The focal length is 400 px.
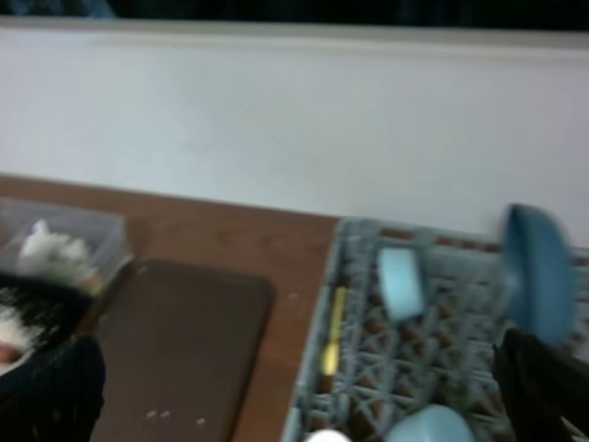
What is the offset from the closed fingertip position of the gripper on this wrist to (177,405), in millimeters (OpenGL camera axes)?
(-170, -235, -483)

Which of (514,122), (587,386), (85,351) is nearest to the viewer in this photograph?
(587,386)

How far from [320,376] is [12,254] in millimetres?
679

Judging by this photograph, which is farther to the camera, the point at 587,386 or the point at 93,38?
the point at 93,38

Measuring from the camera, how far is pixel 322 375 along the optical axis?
0.601 metres

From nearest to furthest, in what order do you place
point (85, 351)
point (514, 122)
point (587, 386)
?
point (587, 386), point (85, 351), point (514, 122)

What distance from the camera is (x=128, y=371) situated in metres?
0.619

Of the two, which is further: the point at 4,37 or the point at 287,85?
the point at 4,37

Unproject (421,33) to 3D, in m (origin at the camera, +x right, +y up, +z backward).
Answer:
(0.199, 0.293, -0.620)

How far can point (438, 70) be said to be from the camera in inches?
24.51

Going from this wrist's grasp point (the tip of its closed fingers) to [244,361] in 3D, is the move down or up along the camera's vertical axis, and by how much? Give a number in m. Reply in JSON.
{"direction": "down", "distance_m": 0.186}

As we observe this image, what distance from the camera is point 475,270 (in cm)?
70.5

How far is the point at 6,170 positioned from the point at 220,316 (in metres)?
0.773

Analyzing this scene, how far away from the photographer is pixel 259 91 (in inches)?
28.17

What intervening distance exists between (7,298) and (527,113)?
0.964 m

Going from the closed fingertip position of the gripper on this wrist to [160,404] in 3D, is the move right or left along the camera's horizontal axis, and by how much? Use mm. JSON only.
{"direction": "left", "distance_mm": 196}

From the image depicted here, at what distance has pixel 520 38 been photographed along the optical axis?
59.1 cm

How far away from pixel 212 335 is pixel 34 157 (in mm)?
686

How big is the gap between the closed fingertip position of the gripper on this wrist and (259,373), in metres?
0.559

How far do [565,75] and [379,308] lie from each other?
456 mm

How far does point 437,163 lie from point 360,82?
0.209 metres

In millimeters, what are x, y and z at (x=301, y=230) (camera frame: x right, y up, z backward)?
(14, -20, -846)

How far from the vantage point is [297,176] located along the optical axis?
2.699 feet

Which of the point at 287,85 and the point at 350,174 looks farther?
the point at 350,174

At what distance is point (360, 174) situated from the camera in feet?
2.577

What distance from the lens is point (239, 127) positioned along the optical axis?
2.542 feet

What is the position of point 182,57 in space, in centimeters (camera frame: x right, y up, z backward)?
(-20.0, 29.2, -70.4)
